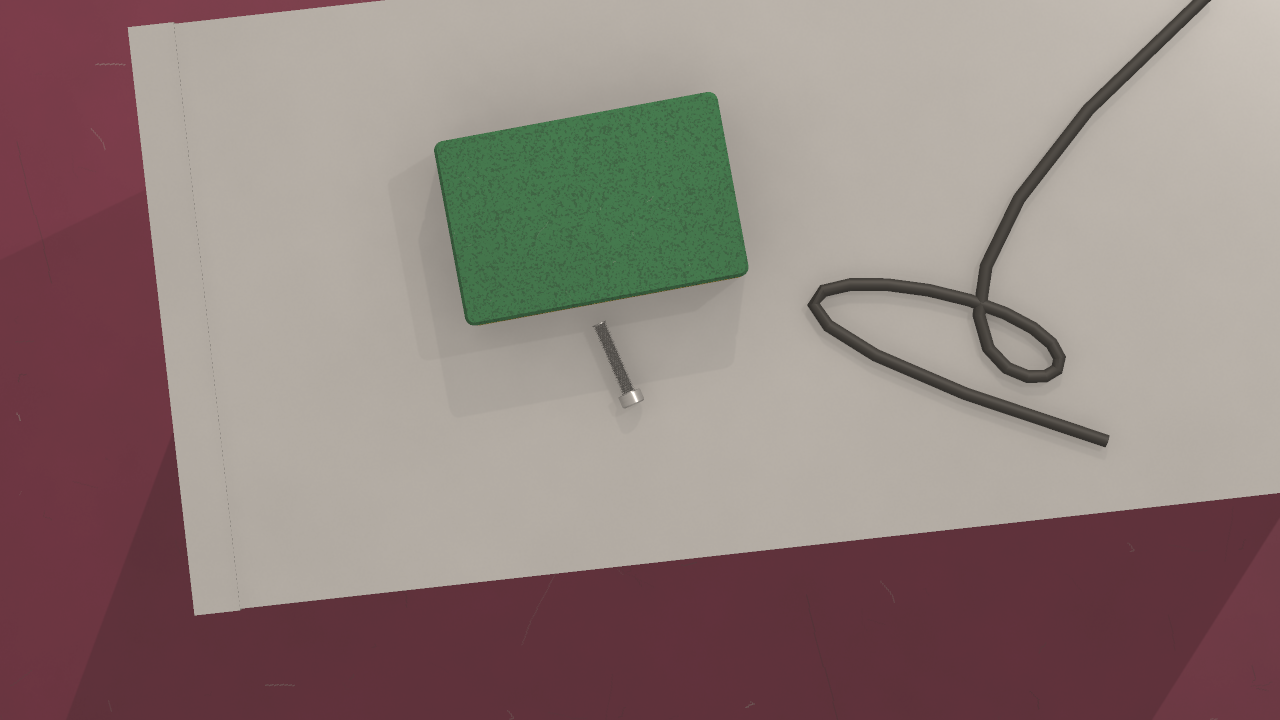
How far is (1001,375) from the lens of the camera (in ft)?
3.032

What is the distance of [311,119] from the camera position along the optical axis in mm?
923

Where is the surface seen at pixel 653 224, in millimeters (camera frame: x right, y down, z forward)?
(4, -43, 899)

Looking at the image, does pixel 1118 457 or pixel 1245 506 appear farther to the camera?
pixel 1245 506

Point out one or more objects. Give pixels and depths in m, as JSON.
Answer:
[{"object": "sponge", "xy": [591, 209], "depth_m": 0.899}]

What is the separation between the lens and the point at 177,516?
134.5 centimetres

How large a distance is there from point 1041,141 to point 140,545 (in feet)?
1.915

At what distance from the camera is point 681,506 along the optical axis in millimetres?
925

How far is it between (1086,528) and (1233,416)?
0.425 meters

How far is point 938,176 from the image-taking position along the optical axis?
923 mm

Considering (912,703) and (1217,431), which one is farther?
(912,703)

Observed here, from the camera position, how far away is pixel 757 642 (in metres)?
1.345

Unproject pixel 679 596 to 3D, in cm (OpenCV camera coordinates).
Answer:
(1.9, 11.3, 134.5)

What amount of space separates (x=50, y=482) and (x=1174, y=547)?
0.538m

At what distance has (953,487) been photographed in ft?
3.033

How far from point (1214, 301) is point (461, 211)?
24.8cm

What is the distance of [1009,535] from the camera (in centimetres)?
134.5
